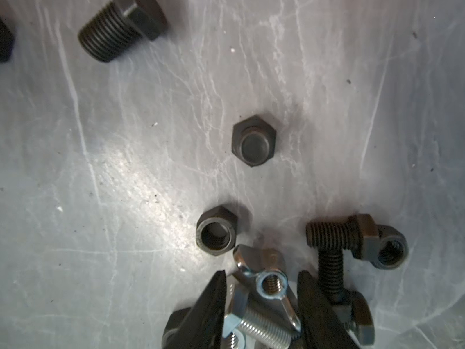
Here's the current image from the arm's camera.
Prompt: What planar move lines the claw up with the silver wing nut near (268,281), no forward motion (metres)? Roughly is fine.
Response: right: 0.00 / down: 0.01

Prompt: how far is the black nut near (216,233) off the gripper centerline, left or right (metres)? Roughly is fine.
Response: left: 0.02

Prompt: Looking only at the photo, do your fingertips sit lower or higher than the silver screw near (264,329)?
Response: higher

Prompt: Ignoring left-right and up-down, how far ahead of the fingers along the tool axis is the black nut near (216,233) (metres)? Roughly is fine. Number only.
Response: 0.02

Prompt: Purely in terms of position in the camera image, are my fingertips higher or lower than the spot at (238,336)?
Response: higher

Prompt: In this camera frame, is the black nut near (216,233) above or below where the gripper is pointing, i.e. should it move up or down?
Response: up

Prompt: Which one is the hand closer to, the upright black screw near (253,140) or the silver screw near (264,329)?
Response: silver screw

